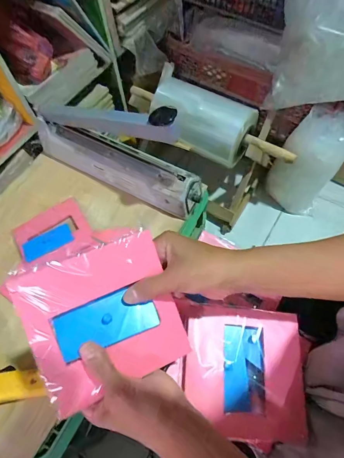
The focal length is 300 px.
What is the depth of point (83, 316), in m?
0.289
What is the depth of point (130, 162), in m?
0.553
